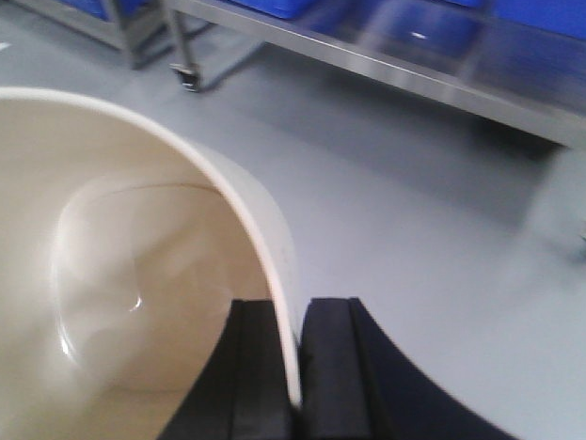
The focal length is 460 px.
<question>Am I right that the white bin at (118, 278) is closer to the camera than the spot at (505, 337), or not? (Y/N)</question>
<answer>Y</answer>
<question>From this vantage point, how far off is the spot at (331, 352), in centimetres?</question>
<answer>10 cm</answer>
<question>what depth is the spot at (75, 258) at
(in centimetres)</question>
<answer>19 cm</answer>
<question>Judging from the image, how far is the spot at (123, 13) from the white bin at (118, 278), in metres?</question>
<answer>1.69 m</answer>
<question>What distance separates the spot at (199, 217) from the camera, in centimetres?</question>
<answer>21 cm</answer>
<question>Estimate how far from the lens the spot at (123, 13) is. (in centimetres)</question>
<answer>162 cm</answer>
